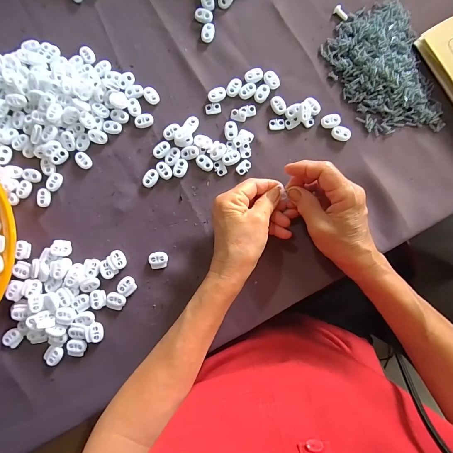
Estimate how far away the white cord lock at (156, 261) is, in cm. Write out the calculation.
Edge pixels: (147, 260), (168, 260)
Physical size ~ 2.4 cm
Size in the image = 168 - 147 = 21 px
Focal length ~ 290 px
Distance = focal length * physical size / size in the image = 290 * 2.4 / 21 = 33.1 cm
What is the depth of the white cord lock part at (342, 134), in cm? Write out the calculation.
Edge pixels: (331, 133), (351, 133)
Physical size ~ 2.4 cm
Size in the image = 351 - 331 = 20 px
Distance = focal length * physical size / size in the image = 290 * 2.4 / 20 = 34.8 cm
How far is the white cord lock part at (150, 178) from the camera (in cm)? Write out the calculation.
Edge pixels: (151, 169), (151, 187)
Physical size ~ 2.3 cm
Size in the image = 187 - 169 = 18 px
Distance = focal length * physical size / size in the image = 290 * 2.3 / 18 = 37.1 cm
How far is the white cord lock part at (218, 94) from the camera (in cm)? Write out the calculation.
Edge pixels: (207, 94), (226, 94)
Physical size ~ 2.3 cm
Size in the image = 226 - 207 = 19 px
Distance = focal length * physical size / size in the image = 290 * 2.3 / 19 = 35.1 cm
